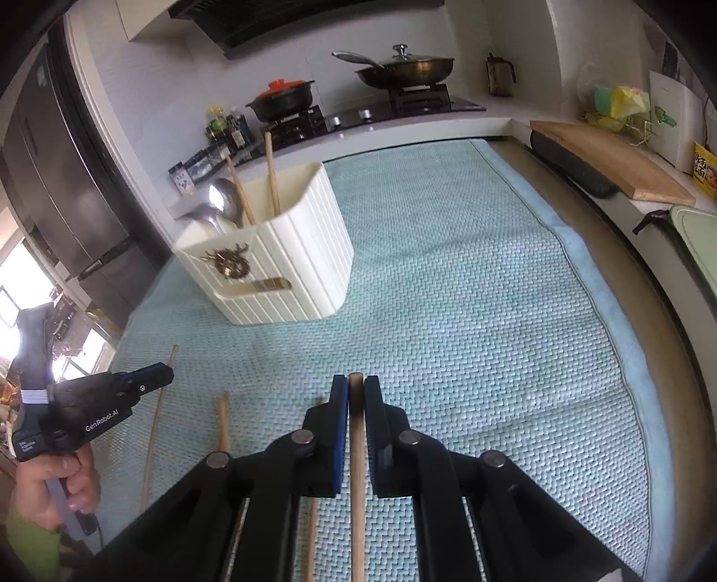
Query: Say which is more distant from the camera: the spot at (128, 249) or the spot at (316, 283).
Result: The spot at (128, 249).
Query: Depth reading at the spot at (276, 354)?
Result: 272 mm.
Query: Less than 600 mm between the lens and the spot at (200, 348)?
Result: Yes.
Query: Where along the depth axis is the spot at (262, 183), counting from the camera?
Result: 299 mm.
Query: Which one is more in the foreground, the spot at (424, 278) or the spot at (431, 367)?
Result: The spot at (431, 367).
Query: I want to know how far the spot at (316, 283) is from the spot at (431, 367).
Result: 128 mm.
